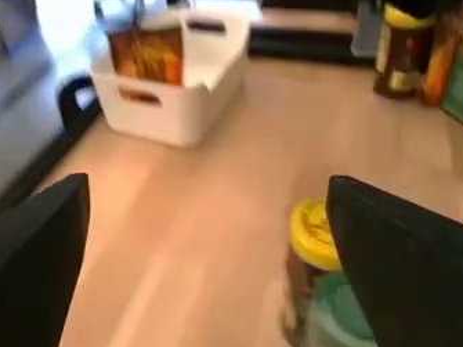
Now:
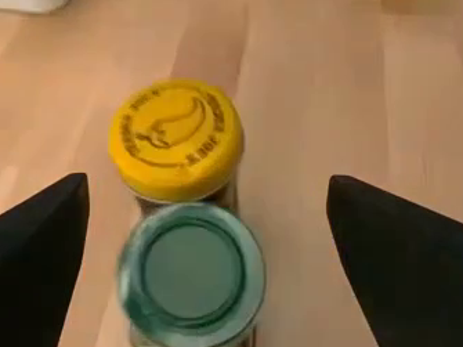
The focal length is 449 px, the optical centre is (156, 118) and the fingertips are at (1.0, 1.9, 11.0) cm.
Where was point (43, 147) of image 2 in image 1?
[187, 242]
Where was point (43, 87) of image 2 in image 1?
[185, 201]
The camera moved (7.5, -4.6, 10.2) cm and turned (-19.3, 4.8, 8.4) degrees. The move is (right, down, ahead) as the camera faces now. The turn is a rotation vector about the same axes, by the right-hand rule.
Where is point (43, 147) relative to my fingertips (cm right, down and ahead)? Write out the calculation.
Same point in image 1: (187, 242)
Lens distortion: small
Without the rotation = (187, 242) rotated by (19.3, -4.8, -8.4) degrees = (155, 85)
Disparity in x = 155 - 43 = 112 px
Pixels from centre = 155 - 156 = -1 px
Depth = (focal length * move right - pixels from centre * move ahead) / disparity = (449 * 7.5 - (-1) * 10.2) / 112 = (3367.5 - (-10.2)) / 112 = 3377.7 / 112 = 30.2 cm
Right of the camera = (x - centre x) * depth / focal length = (43 - 156) * 30.2 / 449 = -7.6 cm
Down from the camera = (y - centre y) * depth / focal length = (147 - 118) * 30.2 / 449 = 2.0 cm
Offset = (right, down, depth) - fingertips = (-7.6, 2.0, 30.2) - (1.0, 1.9, 11.0) = (-8.6, 0.1, 19.2) cm
Is that point where the fingertips would close? no
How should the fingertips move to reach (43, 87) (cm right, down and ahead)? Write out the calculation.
Same point in image 1: (185, 201)
Lens distortion: small
Without the rotation = (185, 201) rotated by (19.3, -4.8, -8.4) degrees = (148, 46)
Disparity in x = 148 - 43 = 105 px
Pixels from centre = 148 - 156 = -8 px
Depth = (focal length * move right - pixels from centre * move ahead) / disparity = (449 * 7.5 - (-8) * 10.2) / 105 = (3367.5 - (-81.6)) / 105 = 3449.1 / 105 = 32.8 cm
Right of the camera = (x - centre x) * depth / focal length = (43 - 156) * 32.8 / 449 = -8.3 cm
Down from the camera = (y - centre y) * depth / focal length = (87 - 118) * 32.8 / 449 = -2.3 cm
Offset = (right, down, depth) - fingertips = (-8.3, -2.3, 32.8) - (1.0, 1.9, 11.0) = (-9.3, -4.2, 21.8) cm
Is that point where the fingertips would close? no
